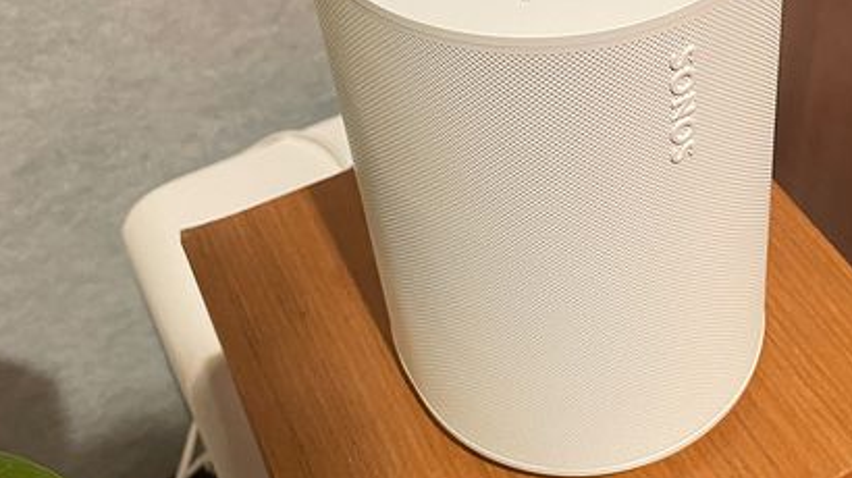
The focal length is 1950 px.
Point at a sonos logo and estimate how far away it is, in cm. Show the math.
Pixel: (682, 104)
Endpoints: (680, 163), (684, 44)
Size in the image = sqrt((684 - 680)**2 + (163 - 44)**2) = 119 px
Physical size ~ 3.0 cm
Depth = focal length * physical size / size in the image = 1950 * 3.0 / 119 = 49.2 cm
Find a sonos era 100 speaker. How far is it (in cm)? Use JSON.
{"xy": [557, 90], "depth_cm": 46.7}
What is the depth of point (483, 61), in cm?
46.3
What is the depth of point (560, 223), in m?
0.493
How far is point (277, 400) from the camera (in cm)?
61.9
